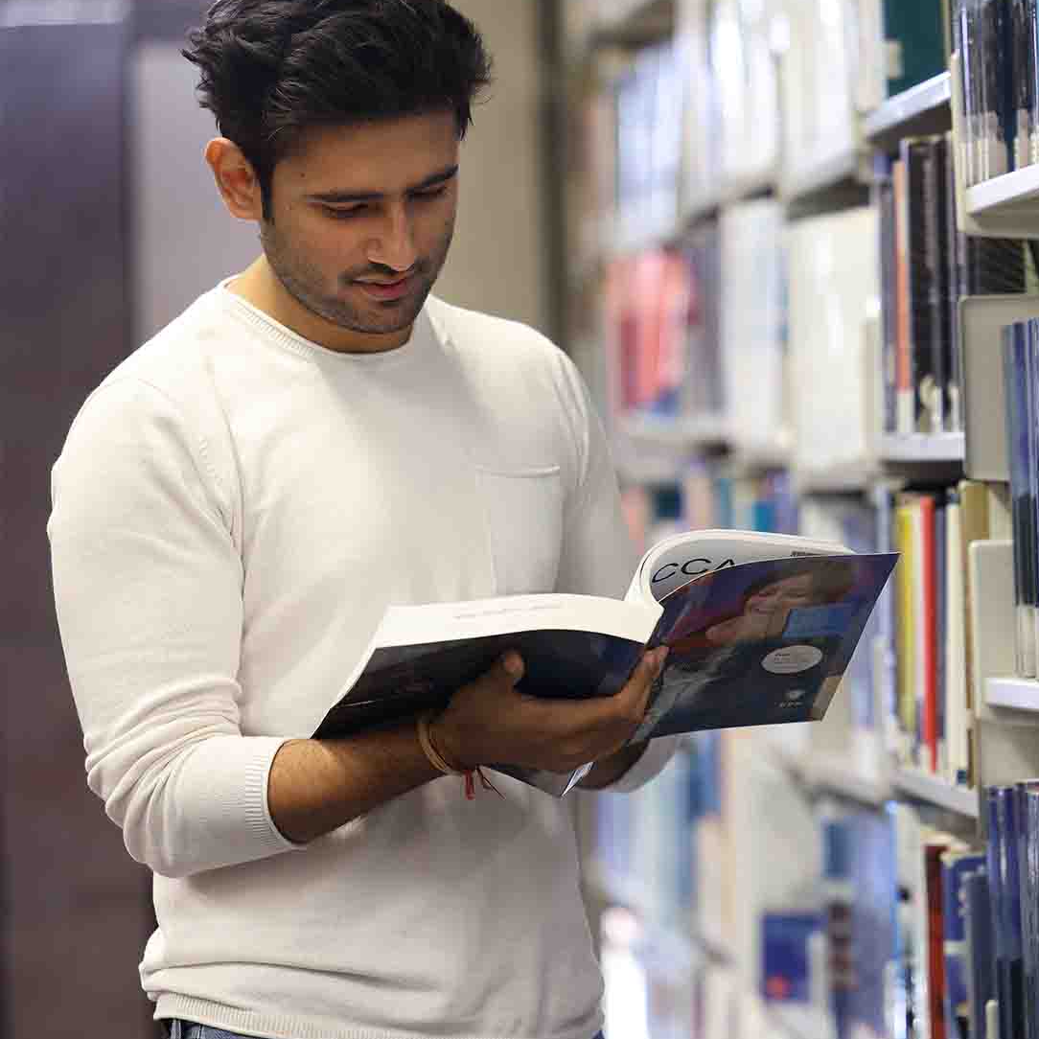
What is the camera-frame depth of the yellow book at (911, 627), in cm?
459.0
